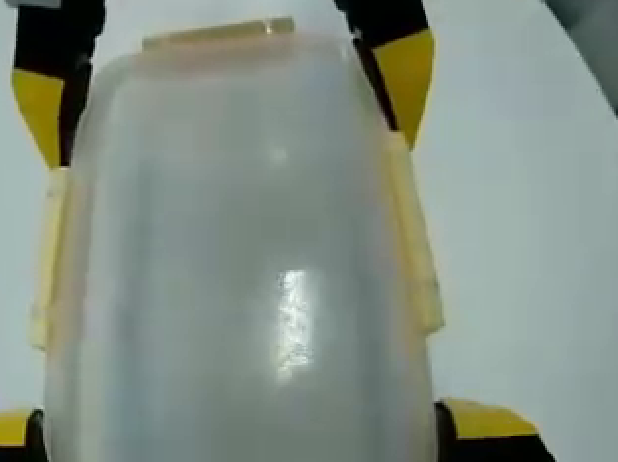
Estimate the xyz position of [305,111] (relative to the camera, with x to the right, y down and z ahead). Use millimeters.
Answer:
(-1, -52, 179)

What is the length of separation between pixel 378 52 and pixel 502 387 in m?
0.15

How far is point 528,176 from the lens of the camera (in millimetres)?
214

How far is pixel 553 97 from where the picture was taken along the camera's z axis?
24.0 cm

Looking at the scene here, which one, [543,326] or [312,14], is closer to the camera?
[543,326]

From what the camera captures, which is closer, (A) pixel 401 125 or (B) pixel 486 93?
(A) pixel 401 125

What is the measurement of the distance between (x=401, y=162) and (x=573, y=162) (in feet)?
0.50

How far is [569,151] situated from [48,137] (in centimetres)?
27.6

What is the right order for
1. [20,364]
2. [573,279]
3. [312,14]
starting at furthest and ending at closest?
[312,14] > [573,279] > [20,364]

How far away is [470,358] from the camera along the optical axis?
176mm

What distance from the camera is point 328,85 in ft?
0.59

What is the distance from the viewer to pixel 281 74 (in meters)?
0.18

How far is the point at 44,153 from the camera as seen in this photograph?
13.0 cm

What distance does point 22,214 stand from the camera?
7.78 inches

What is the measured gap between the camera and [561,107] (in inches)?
9.31

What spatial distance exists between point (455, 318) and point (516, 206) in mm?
73

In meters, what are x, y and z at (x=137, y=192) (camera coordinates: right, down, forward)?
(-0.072, -0.016, 0.165)

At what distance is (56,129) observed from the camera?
124mm

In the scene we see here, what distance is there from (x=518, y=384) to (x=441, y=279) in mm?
65

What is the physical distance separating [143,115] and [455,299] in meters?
0.17

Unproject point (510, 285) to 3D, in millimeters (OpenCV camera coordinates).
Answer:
(101, 27, 190)

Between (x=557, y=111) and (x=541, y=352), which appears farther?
(x=557, y=111)

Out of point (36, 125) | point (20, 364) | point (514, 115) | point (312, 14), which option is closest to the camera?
point (36, 125)
